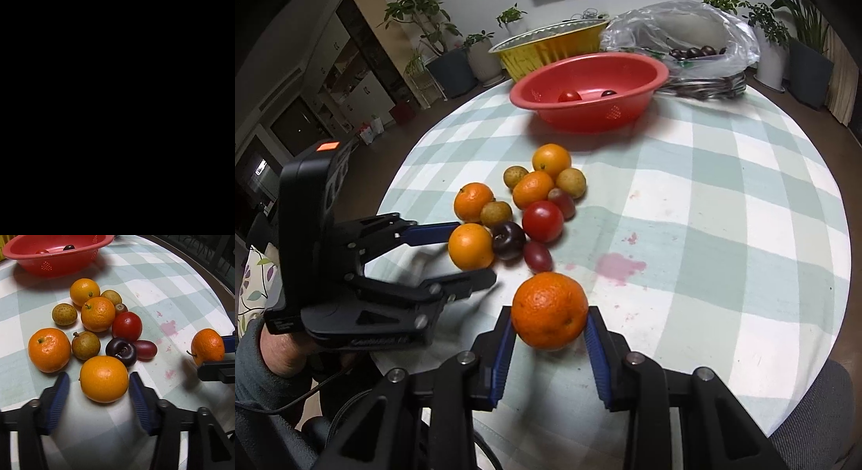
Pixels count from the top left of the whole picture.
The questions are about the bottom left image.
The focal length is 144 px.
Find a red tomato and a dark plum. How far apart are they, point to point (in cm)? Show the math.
Red tomato: pixel (127, 326), depth ≈ 13.6 cm
Dark plum: pixel (121, 351), depth ≈ 12.2 cm
Difference in the image plane ≈ 2.4 cm
Depth difference = 13.6 - 12.2 = 1.4 cm
Straight-line distance = sqrt(difference in the image plane^2 + depth difference^2) = sqrt(2.4^2 + 1.4^2) = 2.8 cm
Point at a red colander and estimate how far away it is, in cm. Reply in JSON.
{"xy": [56, 264], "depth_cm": 17.2}
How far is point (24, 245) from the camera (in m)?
0.218
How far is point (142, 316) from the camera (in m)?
0.178
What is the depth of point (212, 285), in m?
1.249
